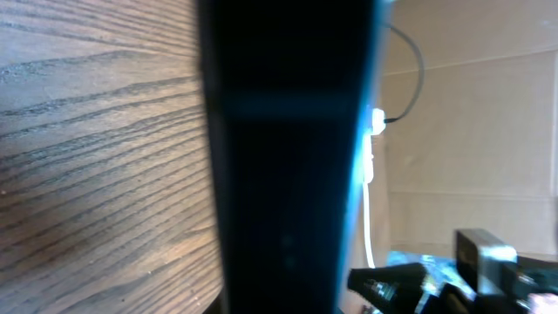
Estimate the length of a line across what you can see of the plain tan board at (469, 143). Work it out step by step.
Physical span: about 36.8 cm
Edge pixels: (469, 194), (470, 64)
Apparent span = sqrt((470 - 469)^2 + (194 - 64)^2) = 130 px
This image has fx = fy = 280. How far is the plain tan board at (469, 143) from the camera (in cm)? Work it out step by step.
Depth = focal length * physical span / apparent span = 280 * 36.8 / 130 = 79.3 cm
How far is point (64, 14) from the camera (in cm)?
13.4
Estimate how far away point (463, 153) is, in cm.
80.9
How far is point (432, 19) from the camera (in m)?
0.784
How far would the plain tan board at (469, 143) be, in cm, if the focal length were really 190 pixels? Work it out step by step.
Depth = focal length * physical span / apparent span = 190 * 36.8 / 130 = 53.8 cm
